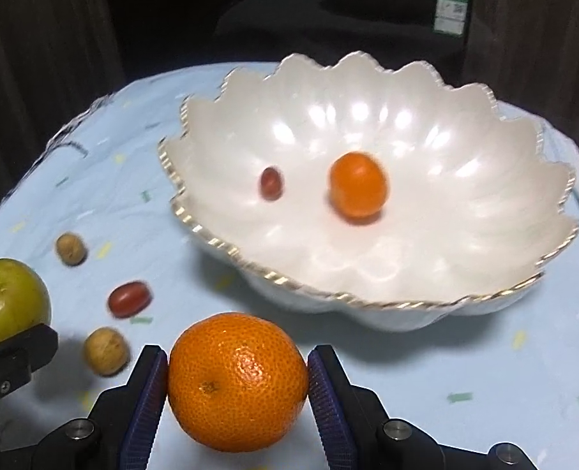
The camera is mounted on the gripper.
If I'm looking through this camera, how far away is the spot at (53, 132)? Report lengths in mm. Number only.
557

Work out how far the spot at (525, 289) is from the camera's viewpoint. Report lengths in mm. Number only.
159

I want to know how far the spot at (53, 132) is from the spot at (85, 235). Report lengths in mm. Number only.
407

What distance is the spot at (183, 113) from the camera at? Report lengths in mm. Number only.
270

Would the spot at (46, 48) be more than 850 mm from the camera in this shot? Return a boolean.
false

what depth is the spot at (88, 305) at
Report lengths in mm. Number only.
228

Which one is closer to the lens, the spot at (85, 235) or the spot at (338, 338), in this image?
spot at (338, 338)

